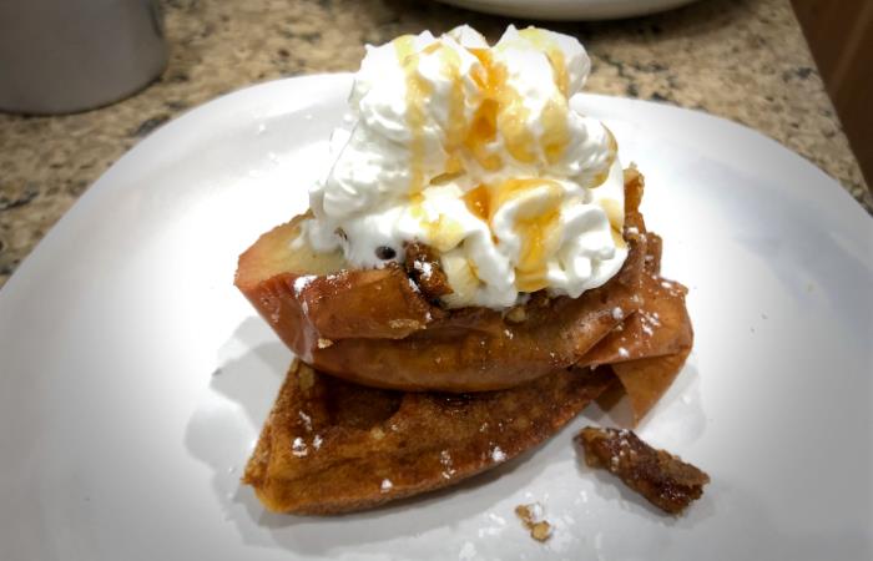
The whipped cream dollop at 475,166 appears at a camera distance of 0.280 metres.
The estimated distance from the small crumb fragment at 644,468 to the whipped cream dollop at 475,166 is 0.085 metres.
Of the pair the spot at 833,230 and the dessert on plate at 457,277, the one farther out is the spot at 833,230.
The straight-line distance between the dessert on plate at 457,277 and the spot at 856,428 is 0.109 metres.
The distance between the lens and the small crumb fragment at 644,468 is 0.291 metres.
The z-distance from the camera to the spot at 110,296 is 0.321 metres.
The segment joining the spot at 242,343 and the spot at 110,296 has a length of 0.038 metres.
